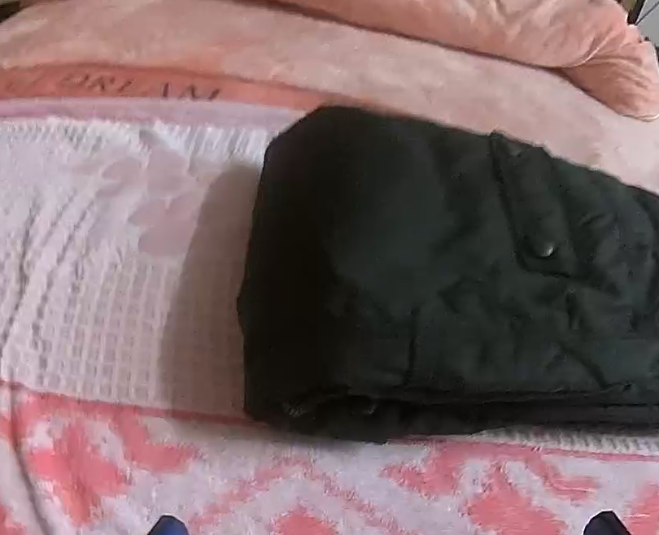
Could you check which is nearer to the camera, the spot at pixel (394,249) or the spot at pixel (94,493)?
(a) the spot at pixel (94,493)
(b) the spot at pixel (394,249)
(a) the spot at pixel (94,493)
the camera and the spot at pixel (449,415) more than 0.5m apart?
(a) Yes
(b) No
(b) No
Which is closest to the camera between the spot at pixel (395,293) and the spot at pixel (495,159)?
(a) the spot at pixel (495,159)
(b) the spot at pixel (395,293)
(b) the spot at pixel (395,293)
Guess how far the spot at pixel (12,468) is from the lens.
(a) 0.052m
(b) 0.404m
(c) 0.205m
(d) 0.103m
(c) 0.205m
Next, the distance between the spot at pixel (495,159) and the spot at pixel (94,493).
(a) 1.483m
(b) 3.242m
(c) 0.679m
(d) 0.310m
(d) 0.310m
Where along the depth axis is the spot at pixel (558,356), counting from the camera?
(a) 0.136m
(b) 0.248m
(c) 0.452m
(b) 0.248m
